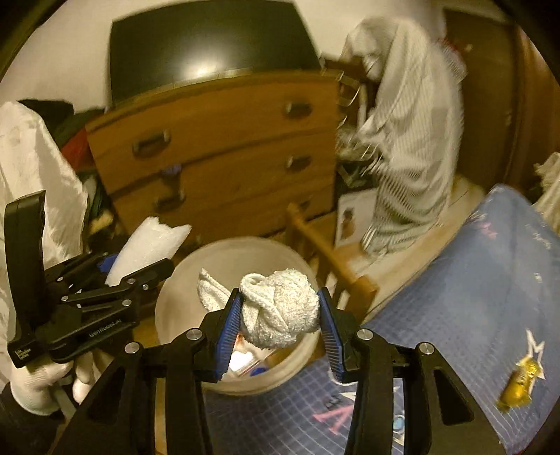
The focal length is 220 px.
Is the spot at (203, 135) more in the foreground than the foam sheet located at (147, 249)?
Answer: No.
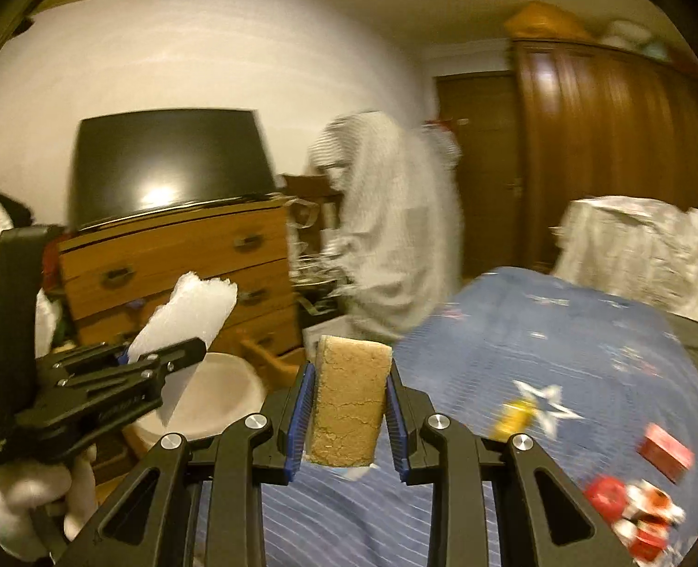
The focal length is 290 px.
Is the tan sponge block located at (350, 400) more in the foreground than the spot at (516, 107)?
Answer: Yes.
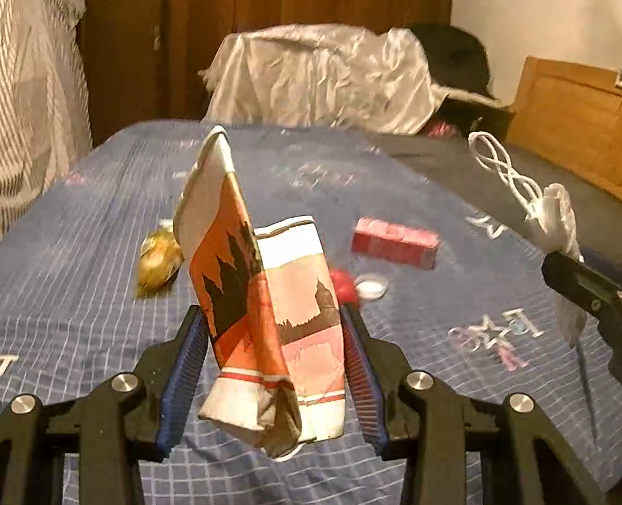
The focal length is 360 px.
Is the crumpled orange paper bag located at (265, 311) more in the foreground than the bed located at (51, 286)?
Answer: Yes.
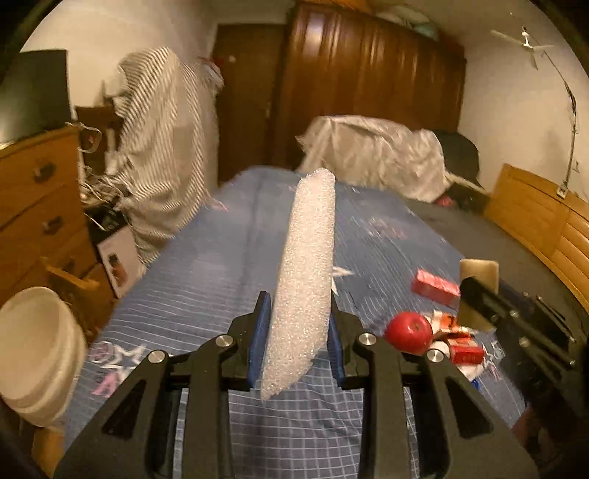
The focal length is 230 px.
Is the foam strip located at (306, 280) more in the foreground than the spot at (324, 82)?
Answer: Yes.
